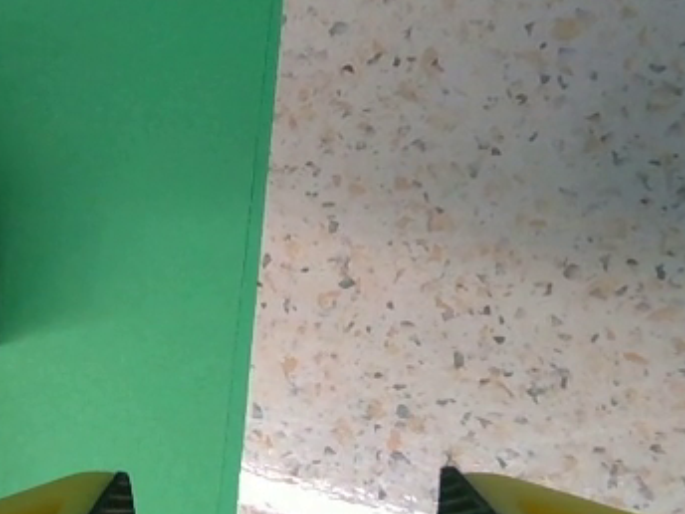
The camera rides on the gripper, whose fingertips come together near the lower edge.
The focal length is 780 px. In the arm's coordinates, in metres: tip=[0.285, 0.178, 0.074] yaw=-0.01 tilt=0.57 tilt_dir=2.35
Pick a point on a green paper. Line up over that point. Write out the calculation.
Green paper: at (98, 18)
Going straight down, the gripper lands at: (425, 374)
Error right in the picture ≈ -0.072 m
Error up in the picture ≈ 0.073 m
Picture right, in the arm's axes = (cos(yaw), sin(yaw)) = (cos(-0.01), sin(-0.01)) = (1.000, -0.010)
Picture up, in the arm's axes = (-sin(yaw), cos(yaw)) = (0.010, 1.000)
Move = error right × picture right + error up × picture up = -0.072 × (1.000, -0.010) + 0.073 × (0.010, 1.000) = (-0.071, 0.074) m
Goal = tip + move = (0.285, 0.178) + (-0.071, 0.074) = (0.214, 0.252) m
Length of the move = √((-0.071)² + 0.074²) = 0.103 m
Lined up to begin with (within 0.02 m)? 0.103 ≥ 0.02, so no
